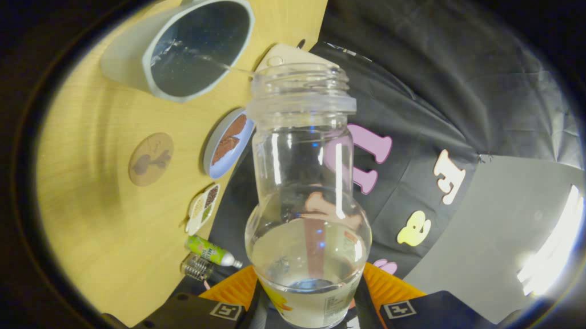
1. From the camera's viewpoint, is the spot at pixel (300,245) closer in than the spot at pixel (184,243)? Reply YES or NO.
YES.
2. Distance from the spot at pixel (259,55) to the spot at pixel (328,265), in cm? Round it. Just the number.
45
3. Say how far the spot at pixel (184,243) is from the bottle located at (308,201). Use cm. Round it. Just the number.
63
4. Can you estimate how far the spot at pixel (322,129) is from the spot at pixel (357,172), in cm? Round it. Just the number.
82
